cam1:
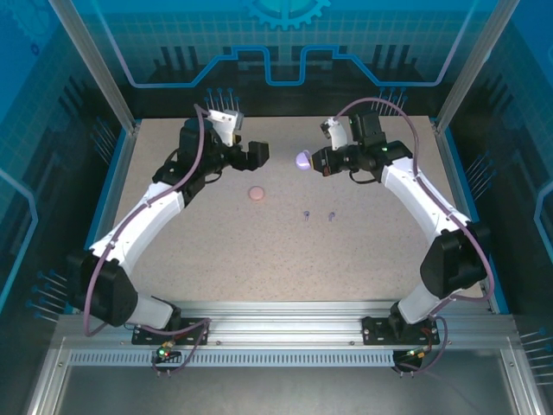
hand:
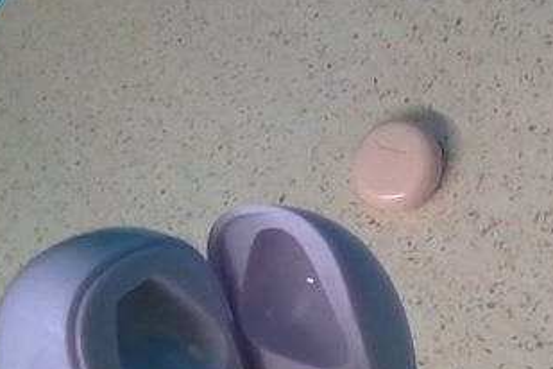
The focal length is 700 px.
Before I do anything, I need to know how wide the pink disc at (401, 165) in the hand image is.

46 millimetres

